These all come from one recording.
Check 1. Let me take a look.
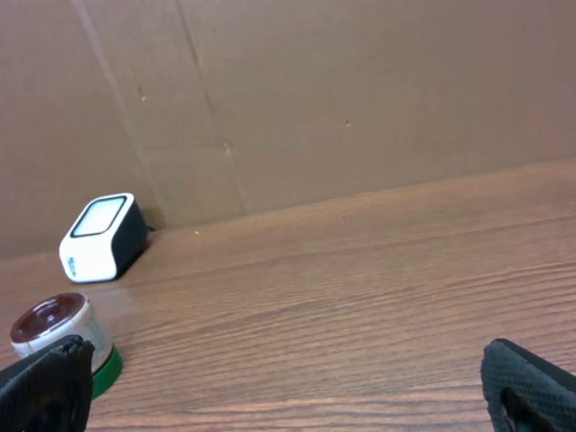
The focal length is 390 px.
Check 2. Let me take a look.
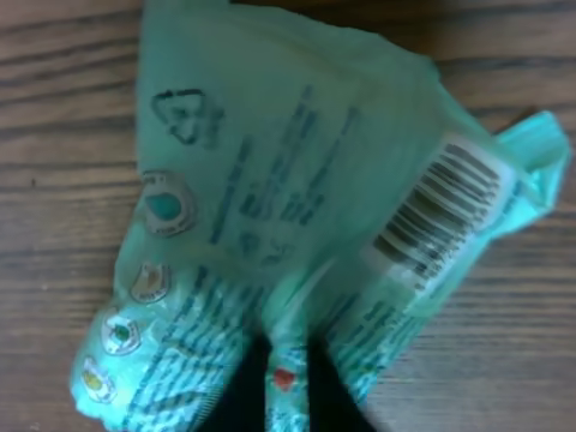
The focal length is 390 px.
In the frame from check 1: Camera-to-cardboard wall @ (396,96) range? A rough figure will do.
55 centimeters
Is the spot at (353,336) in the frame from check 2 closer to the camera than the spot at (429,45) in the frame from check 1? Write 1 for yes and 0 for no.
1
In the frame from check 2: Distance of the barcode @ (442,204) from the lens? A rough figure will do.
8 centimeters
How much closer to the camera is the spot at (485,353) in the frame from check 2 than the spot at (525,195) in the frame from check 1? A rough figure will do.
38 centimeters
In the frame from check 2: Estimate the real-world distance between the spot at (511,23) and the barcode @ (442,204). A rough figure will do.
4 centimeters
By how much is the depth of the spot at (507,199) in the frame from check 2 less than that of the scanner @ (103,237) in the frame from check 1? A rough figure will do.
47 centimeters
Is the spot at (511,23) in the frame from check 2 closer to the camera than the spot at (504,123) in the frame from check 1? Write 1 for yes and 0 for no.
1
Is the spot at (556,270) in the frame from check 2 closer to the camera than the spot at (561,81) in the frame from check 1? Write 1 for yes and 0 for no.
1
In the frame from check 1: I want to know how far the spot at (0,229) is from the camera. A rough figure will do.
74 centimeters
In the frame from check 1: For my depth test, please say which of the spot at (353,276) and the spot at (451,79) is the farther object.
The spot at (451,79)
